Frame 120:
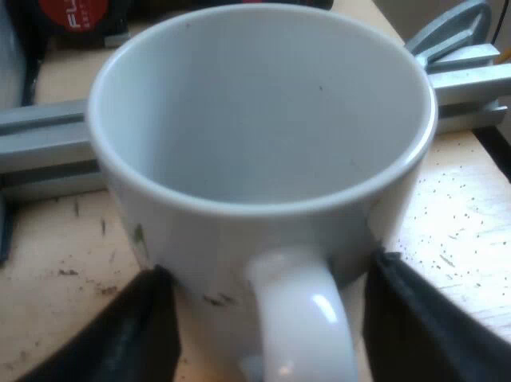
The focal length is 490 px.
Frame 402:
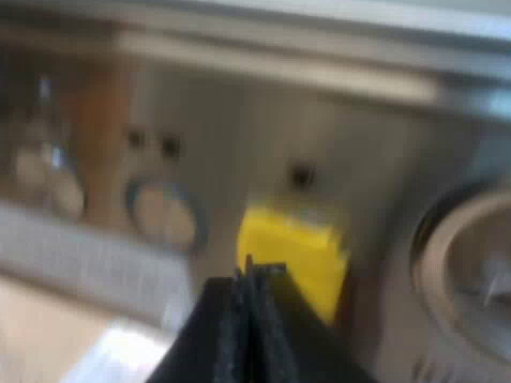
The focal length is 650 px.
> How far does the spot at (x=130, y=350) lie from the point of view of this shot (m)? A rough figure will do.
0.38 metres
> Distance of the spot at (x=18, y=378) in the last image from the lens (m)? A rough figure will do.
0.43 metres
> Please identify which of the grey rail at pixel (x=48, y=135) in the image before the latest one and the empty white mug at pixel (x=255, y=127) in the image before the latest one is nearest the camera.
The empty white mug
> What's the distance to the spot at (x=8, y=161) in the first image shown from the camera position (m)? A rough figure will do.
0.20 metres
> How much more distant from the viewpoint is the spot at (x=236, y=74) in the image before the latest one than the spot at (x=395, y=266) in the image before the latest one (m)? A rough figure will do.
0.03 metres
